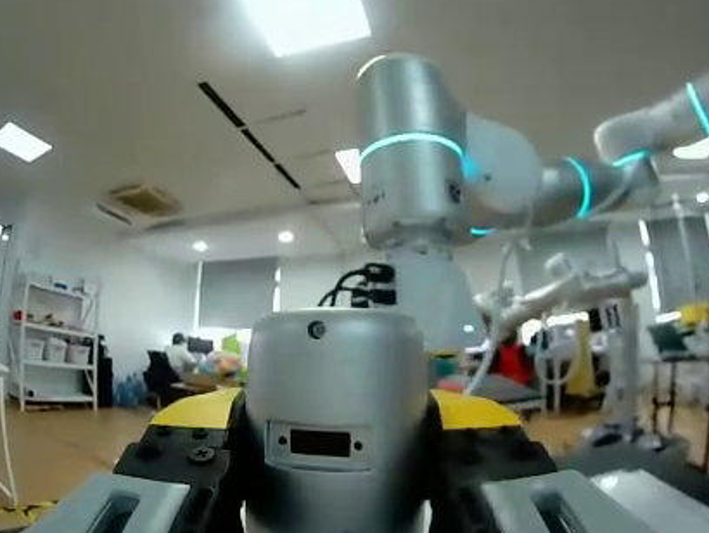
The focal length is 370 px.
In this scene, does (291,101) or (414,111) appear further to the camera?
(291,101)

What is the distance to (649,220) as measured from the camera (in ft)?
12.887

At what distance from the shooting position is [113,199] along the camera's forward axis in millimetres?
3631

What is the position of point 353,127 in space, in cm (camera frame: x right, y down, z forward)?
(-0.2, -109.1, 273.6)

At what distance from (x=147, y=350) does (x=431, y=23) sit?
17.214 feet

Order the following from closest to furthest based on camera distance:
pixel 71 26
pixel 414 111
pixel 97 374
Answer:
pixel 414 111 < pixel 71 26 < pixel 97 374

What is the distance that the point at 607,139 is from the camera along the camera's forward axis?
50.7 cm

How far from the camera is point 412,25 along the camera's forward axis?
5.767 feet

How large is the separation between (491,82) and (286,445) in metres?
2.681

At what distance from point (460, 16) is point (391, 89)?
1929 millimetres

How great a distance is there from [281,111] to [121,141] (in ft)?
4.890

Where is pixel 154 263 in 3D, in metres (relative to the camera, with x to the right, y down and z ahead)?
(-3.050, 0.008, 5.033)

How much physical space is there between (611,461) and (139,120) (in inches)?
126.22

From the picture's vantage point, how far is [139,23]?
1499 millimetres

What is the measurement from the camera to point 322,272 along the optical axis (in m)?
5.065

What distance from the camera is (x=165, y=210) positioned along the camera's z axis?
403.0 centimetres

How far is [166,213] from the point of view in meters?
4.152

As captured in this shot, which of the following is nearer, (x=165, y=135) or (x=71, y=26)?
(x=71, y=26)

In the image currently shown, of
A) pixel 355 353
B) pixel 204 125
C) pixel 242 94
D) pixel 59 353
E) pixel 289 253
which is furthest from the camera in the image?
pixel 289 253

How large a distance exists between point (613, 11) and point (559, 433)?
3.321 metres

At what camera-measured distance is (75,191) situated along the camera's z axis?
10.868 feet

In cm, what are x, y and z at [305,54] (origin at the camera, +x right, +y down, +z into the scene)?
(-29.7, -129.3, 196.2)

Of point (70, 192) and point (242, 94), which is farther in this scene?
point (70, 192)
